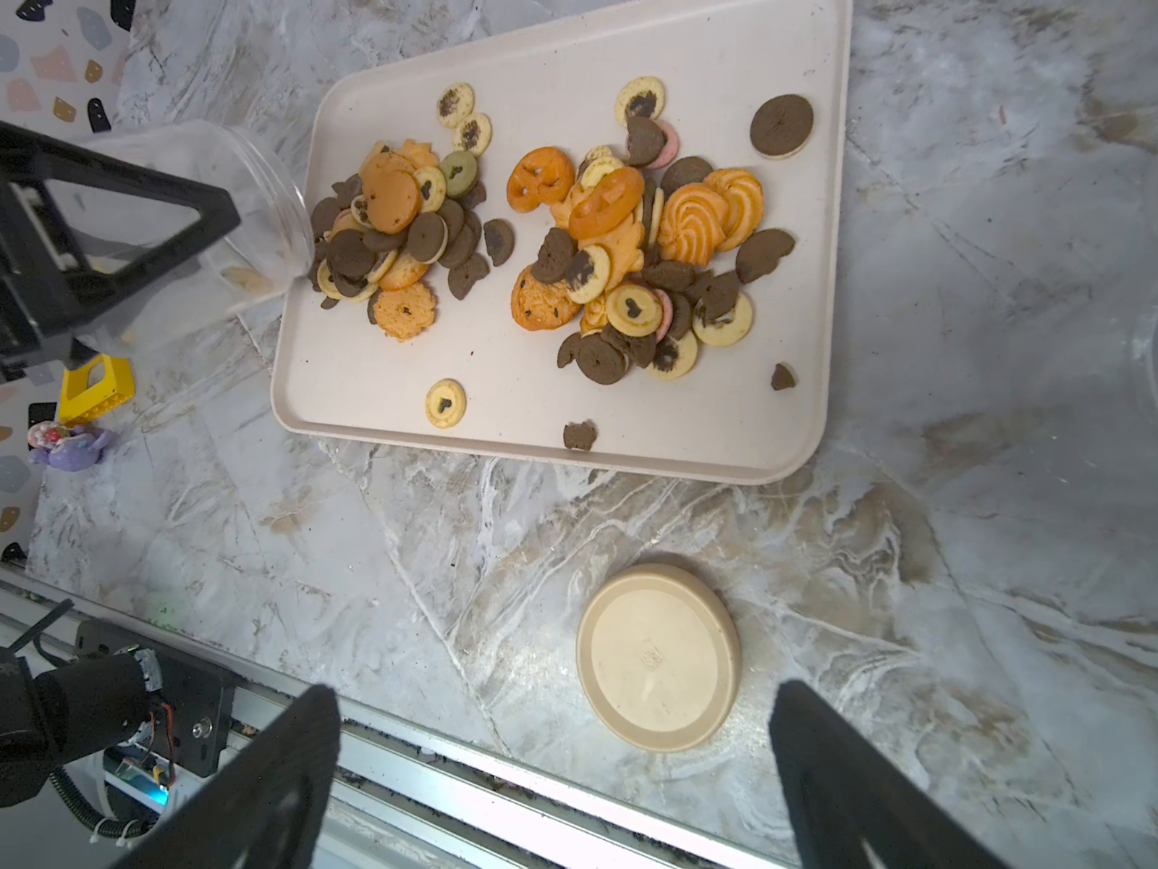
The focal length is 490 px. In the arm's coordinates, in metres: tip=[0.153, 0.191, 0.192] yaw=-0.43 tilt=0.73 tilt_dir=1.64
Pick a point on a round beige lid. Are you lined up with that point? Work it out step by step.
Round beige lid: pixel (656, 635)
Spot straight below the gripper: (687, 595)
Offset right in the image: about -0.016 m
Offset up in the image: about -0.020 m
Image right, in the arm's axes = (cos(yaw), sin(yaw)) = (cos(-0.43), sin(-0.43)) = (0.909, -0.417)
Image up, in the arm's axes = (-sin(yaw), cos(yaw)) = (0.417, 0.909)
Move = offset right * image right + offset up * image up = -0.016 * (0.909, -0.417) + (-0.020) * (0.417, 0.909) = (-0.023, -0.012) m
Goal = tip + move = (0.153, 0.191) + (-0.023, -0.012) = (0.130, 0.179) m
Distance to move = sqrt((-0.023)^2 + (-0.012)^2) = 0.026 m
Lined up (within 0.02 m)? 0.026 >= 0.02, so no
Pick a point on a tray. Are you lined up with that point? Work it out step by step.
Tray: pixel (705, 426)
Spot straight below the gripper: (687, 595)
Offset right in the image: about 0.010 m
Offset up in the image: about 0.081 m
Image right, in the arm's axes = (cos(yaw), sin(yaw)) = (cos(-0.43), sin(-0.43)) = (0.909, -0.417)
Image up, in the arm's axes = (-sin(yaw), cos(yaw)) = (0.417, 0.909)
Move = offset right * image right + offset up * image up = 0.010 * (0.909, -0.417) + 0.081 * (0.417, 0.909) = (0.043, 0.069) m
Goal = tip + move = (0.153, 0.191) + (0.043, 0.069) = (0.196, 0.260) m
Distance to move = sqrt(0.043^2 + 0.069^2) = 0.081 m
Lined up (within 0.02 m)? 0.081 >= 0.02, so no
